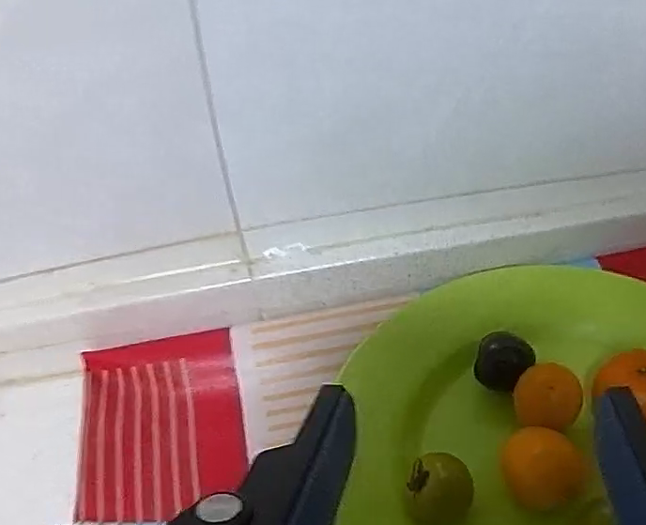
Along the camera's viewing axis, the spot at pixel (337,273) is 294 mm out.
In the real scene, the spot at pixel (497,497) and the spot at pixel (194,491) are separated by 135 mm, point to point.
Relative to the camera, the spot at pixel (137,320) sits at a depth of 296 mm.
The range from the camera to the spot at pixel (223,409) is 278 mm.
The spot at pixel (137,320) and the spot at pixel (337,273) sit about 110 mm from each other.
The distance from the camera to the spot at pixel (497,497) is 221 mm.
